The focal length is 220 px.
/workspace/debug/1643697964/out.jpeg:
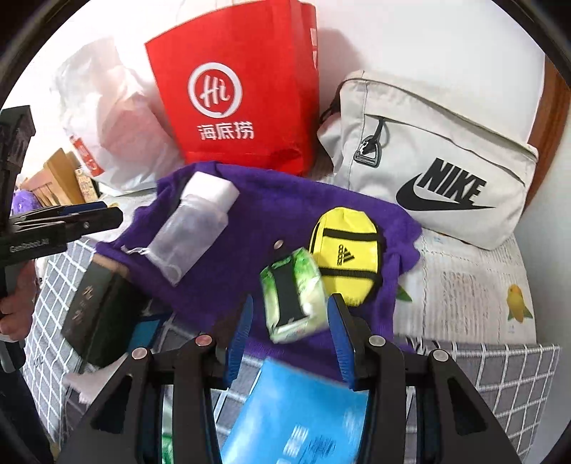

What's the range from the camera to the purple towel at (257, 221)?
11.0 in.

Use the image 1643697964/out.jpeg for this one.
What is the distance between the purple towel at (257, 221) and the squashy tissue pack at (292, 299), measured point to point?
5.2 in.

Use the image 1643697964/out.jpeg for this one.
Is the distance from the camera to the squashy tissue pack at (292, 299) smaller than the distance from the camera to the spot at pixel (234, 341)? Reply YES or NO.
NO.

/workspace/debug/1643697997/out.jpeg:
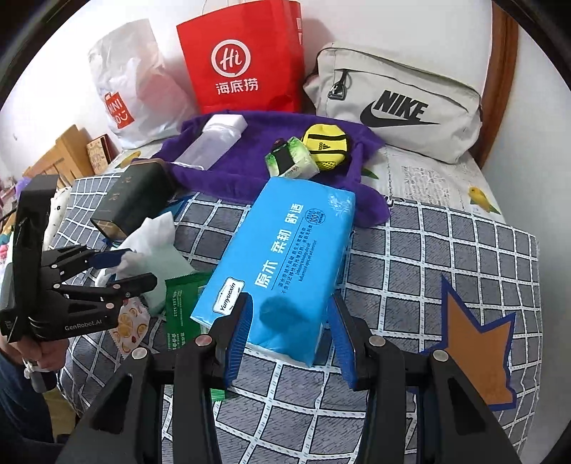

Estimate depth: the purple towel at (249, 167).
12.2 in.

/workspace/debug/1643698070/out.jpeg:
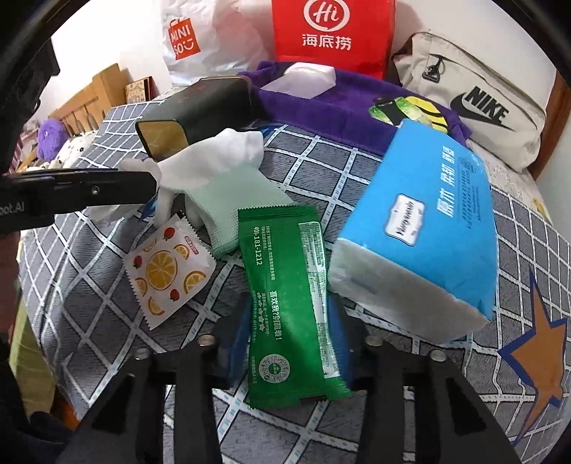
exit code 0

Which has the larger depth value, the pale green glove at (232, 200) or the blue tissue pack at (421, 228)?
The pale green glove.

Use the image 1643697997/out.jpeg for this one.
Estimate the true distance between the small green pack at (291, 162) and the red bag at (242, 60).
10.2 in.

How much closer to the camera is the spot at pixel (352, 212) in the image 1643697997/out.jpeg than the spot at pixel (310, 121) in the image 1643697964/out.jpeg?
3.6 in.

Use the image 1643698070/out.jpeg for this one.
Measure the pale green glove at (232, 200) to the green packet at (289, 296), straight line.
3.1 in.

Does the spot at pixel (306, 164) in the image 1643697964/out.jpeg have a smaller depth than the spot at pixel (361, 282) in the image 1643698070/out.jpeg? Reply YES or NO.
NO.

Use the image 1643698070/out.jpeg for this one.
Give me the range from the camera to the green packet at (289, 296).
4.7 in.

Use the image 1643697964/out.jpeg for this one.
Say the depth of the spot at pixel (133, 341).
7.5 in.

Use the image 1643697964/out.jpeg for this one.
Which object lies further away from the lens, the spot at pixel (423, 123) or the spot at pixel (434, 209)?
The spot at pixel (434, 209).

